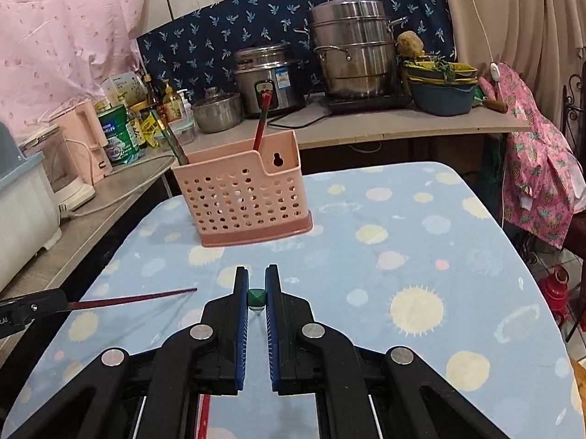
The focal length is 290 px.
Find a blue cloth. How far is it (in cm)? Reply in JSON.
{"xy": [418, 265], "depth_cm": 30.9}
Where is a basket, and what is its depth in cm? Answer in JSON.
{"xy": [245, 196], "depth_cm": 41.2}
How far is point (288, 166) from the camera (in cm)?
44.4
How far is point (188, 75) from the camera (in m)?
1.252
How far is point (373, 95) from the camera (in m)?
0.800
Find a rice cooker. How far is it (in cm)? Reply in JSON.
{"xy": [268, 77], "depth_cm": 90.8}
